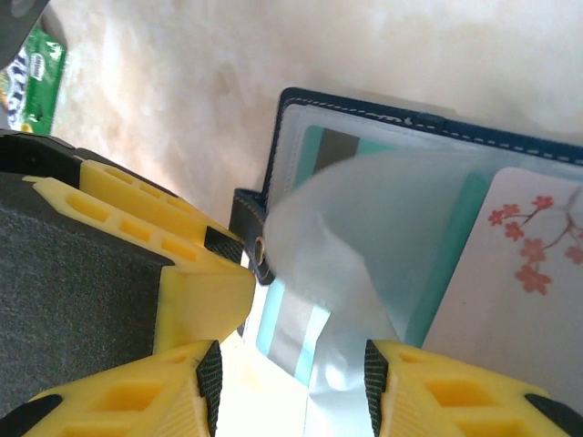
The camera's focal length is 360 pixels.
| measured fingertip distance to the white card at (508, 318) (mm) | 53 |
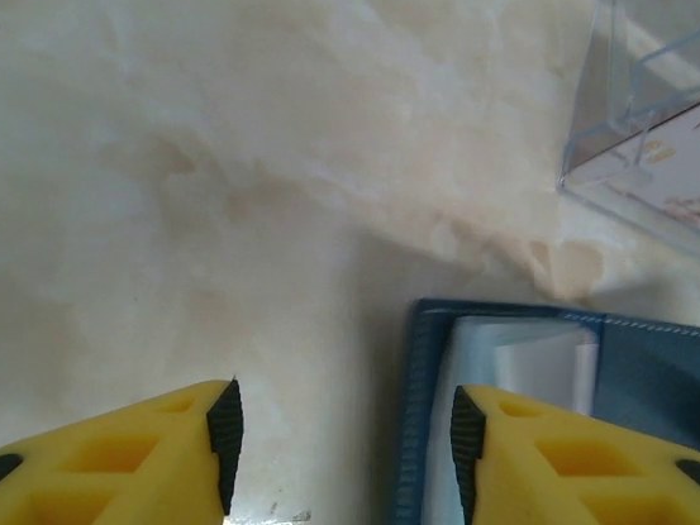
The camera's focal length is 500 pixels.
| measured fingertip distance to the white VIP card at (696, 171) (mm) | 160 |
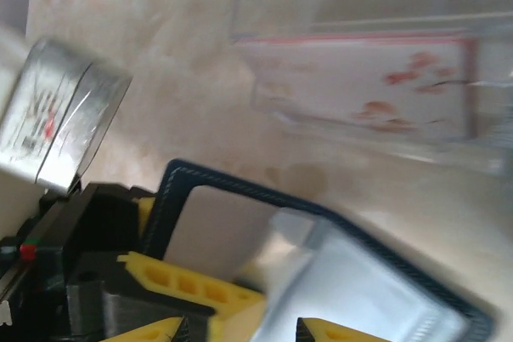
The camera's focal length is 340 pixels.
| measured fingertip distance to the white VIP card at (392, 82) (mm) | 93 |
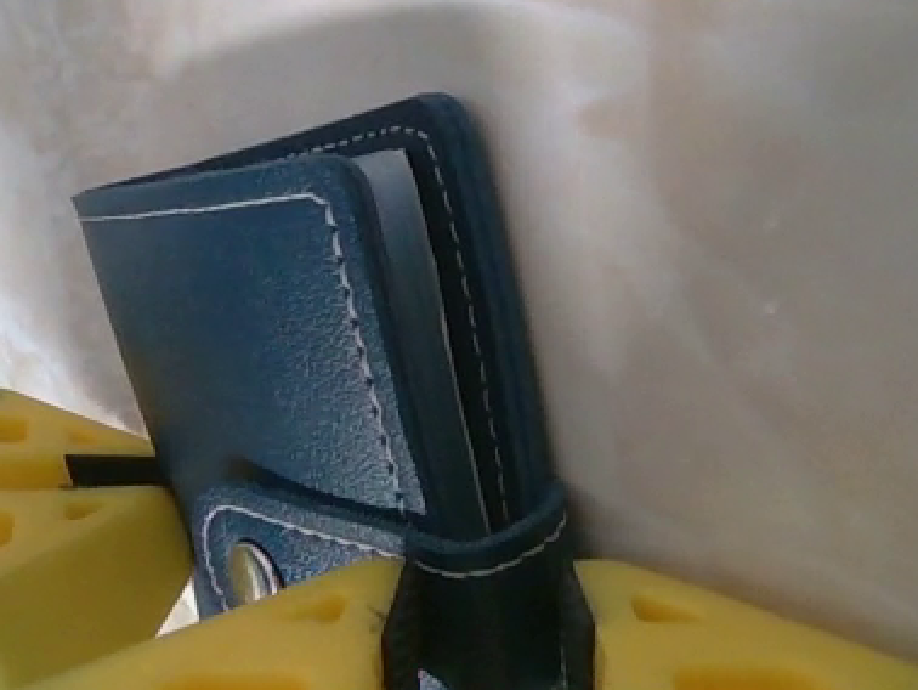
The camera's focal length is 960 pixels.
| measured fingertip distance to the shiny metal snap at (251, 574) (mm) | 39 |
